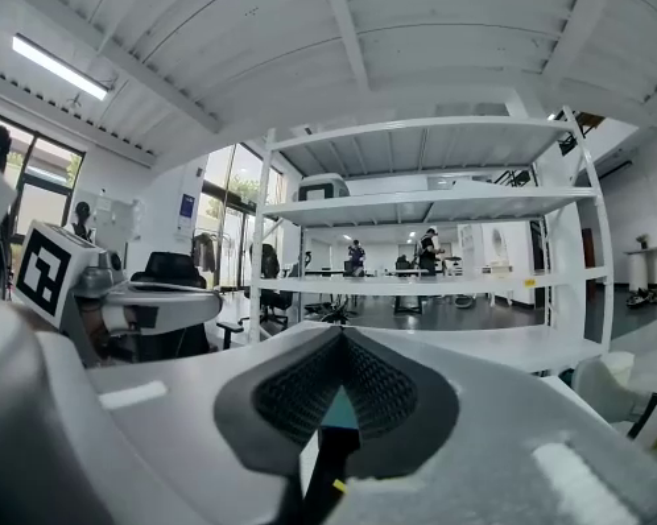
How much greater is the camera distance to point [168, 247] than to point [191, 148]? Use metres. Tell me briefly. Point [168, 247] sits 1.07 meters further back.
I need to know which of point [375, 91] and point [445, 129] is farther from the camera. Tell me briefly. It would be point [375, 91].
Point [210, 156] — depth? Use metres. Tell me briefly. Close to 4.20 meters.
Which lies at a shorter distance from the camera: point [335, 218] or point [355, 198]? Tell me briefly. Pretty sure it's point [355, 198].
